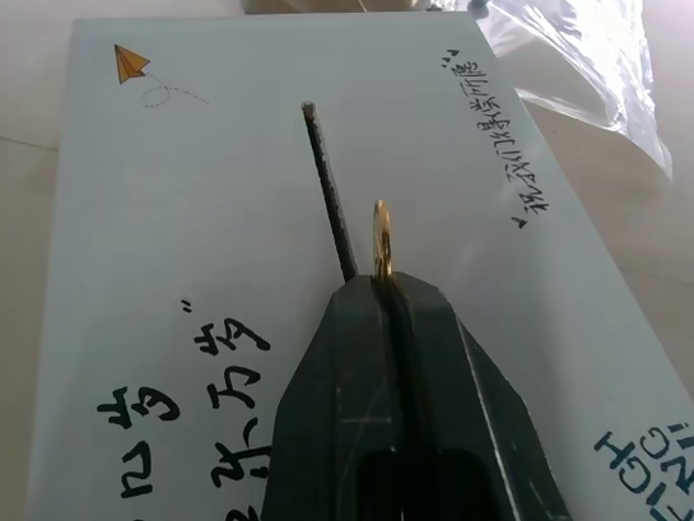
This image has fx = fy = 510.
> Is the surface at (494, 394) at a shallower depth than the gold coin located at (381, 237)? True or false?
true
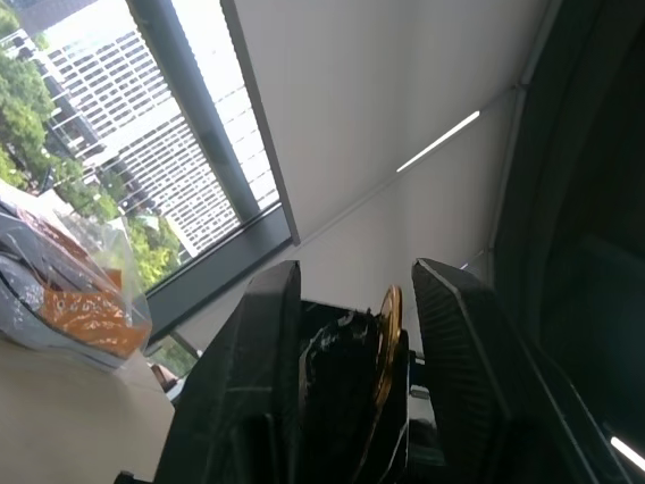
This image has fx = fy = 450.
> Is the surface at (80, 299) at a shallower depth than the surface at (170, 44)? True or false?
true
